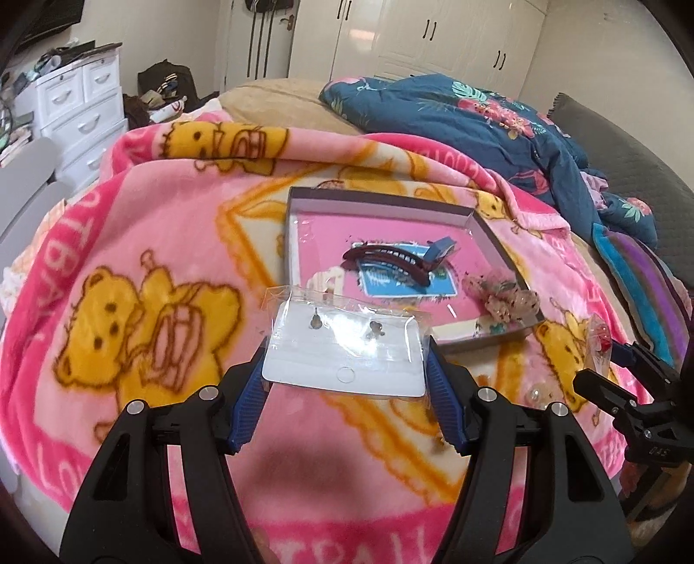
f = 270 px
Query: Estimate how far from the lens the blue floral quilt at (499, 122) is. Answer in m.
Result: 0.504 m
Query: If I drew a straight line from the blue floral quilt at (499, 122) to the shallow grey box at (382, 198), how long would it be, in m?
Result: 0.448 m
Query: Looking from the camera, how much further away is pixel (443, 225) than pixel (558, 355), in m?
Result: 0.138 m
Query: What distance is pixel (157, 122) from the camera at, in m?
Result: 1.020 m
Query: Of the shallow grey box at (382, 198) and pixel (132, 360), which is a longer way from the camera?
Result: the shallow grey box at (382, 198)
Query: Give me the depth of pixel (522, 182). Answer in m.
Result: 0.609 m
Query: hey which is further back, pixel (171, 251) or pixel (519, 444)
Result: pixel (171, 251)
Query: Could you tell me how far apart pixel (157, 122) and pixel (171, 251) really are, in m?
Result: 1.406 m
